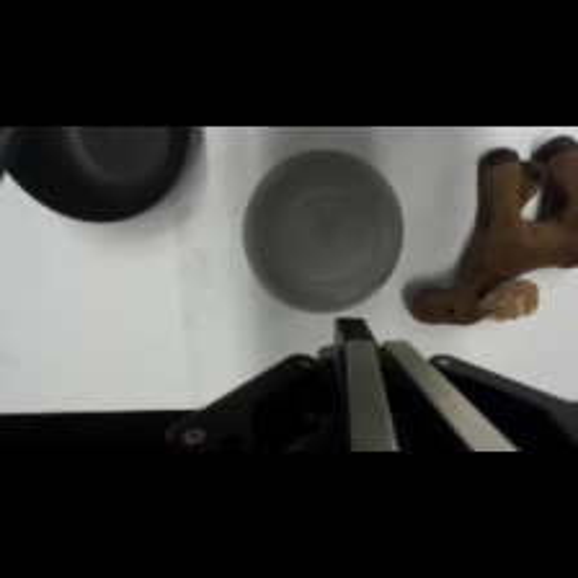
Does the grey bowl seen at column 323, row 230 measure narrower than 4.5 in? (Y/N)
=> N
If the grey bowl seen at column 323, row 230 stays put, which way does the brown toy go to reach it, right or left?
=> left
